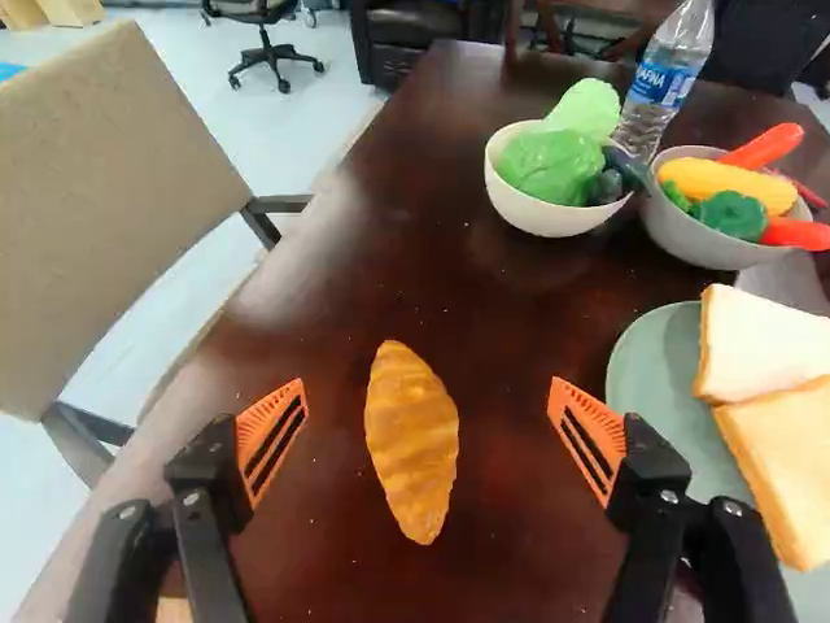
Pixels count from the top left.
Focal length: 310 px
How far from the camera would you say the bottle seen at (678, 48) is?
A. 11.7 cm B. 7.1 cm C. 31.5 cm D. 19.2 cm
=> C
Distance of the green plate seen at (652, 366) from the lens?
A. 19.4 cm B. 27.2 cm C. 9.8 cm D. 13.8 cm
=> B
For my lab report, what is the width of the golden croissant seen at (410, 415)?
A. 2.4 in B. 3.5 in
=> A
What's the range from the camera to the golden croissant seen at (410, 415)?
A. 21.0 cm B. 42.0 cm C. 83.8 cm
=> A
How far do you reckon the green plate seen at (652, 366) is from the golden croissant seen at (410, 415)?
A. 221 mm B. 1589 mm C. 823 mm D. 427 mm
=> A
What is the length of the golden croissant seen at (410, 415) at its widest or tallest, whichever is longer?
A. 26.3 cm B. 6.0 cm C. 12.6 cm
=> C
